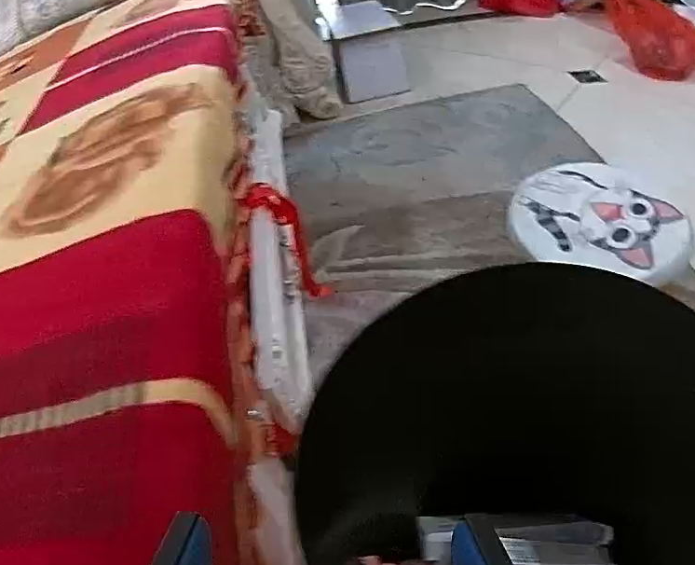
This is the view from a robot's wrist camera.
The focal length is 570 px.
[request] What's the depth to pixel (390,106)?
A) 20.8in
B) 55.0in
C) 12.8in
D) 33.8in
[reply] B)
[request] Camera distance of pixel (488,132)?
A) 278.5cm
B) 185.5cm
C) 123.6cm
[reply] C)
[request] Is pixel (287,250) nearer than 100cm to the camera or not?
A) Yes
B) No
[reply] A)
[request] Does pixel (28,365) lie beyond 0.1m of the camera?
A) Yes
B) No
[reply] A)
